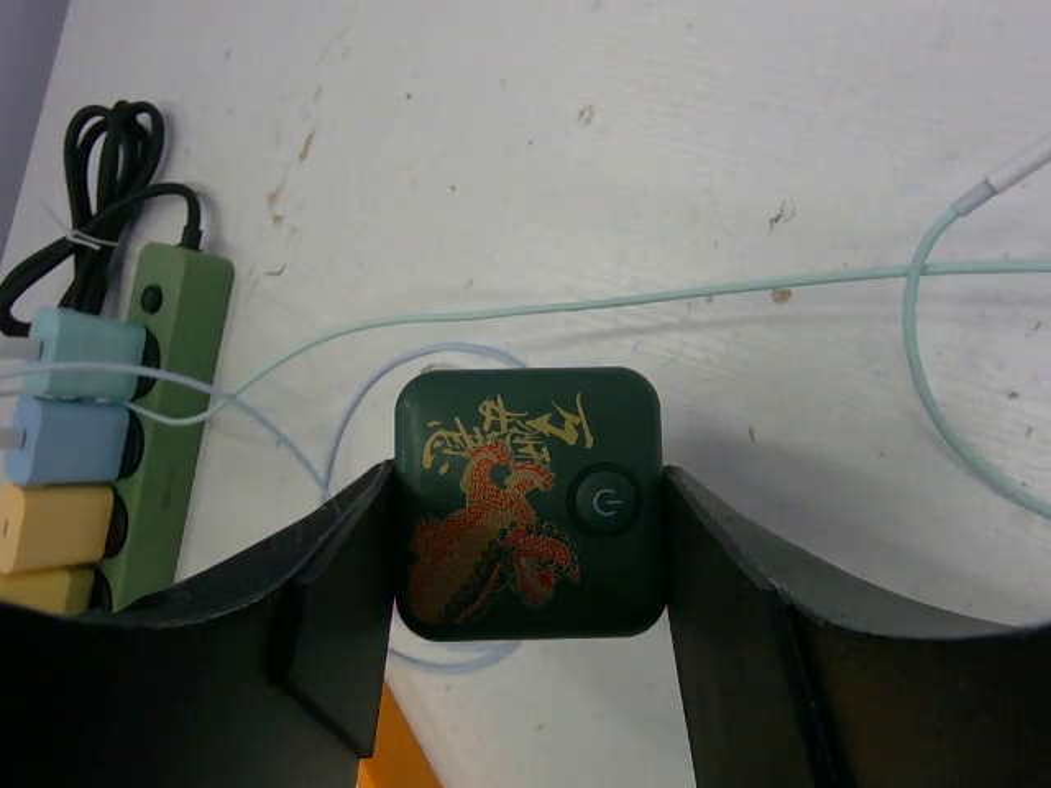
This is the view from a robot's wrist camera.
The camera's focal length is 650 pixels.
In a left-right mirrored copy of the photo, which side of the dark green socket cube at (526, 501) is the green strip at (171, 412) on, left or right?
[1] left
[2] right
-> [2] right
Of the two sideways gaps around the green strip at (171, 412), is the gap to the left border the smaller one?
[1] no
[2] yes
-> [2] yes
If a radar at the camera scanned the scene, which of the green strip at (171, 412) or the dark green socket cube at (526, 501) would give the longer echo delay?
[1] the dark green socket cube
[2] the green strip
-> [2] the green strip
